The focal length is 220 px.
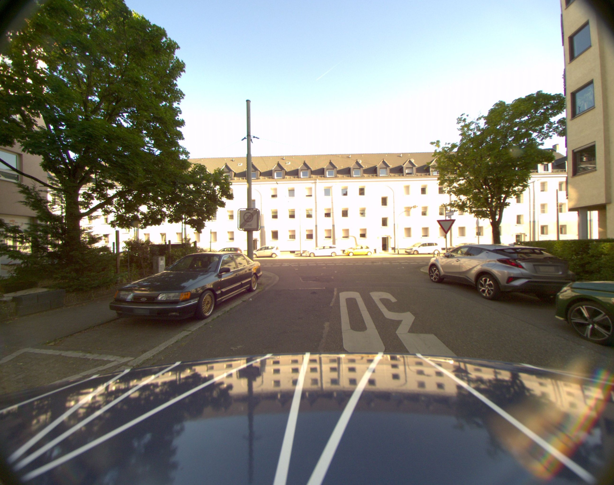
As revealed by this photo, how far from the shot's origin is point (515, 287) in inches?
208

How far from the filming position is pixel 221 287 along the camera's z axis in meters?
5.36

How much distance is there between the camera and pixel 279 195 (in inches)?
1232

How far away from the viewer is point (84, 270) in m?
5.94

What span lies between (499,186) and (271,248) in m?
22.9

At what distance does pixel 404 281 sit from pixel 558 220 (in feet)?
126

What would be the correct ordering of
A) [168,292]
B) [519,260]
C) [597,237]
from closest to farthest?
[168,292] → [519,260] → [597,237]

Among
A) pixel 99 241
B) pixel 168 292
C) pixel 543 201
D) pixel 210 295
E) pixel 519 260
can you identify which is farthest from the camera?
pixel 543 201

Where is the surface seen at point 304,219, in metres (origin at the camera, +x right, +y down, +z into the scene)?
(-0.54, -3.71, 31.15)

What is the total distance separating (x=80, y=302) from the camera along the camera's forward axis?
569 cm

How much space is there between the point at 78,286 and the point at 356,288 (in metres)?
8.12

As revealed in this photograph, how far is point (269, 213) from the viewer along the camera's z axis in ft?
103

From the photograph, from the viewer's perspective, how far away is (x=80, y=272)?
5.73 metres

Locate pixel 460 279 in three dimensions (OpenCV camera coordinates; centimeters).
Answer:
(490, 111, 693)

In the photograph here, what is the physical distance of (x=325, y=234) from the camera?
31.6m

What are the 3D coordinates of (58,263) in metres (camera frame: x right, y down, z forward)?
(-6.33, 0.47, 5.46)

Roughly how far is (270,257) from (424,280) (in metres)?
21.4

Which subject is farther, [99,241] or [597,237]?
[597,237]

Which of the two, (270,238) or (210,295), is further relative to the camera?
(270,238)

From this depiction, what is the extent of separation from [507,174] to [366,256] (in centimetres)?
1686

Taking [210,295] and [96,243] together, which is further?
[96,243]

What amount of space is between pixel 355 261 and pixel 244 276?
15.0m

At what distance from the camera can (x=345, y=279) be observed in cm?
1007
